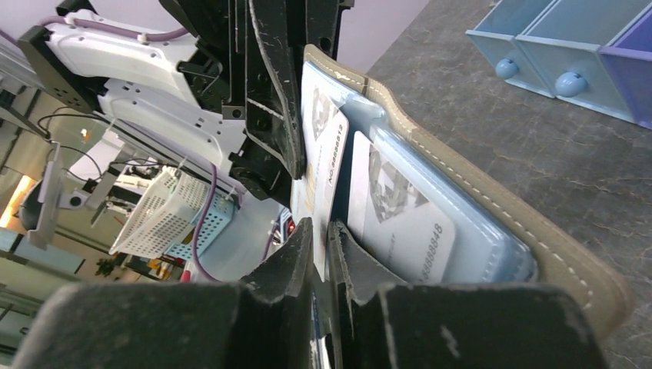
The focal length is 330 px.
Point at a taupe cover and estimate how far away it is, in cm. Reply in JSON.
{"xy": [571, 269], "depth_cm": 6.5}
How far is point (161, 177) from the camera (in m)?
1.08
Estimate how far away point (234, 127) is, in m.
0.49
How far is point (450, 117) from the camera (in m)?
0.40
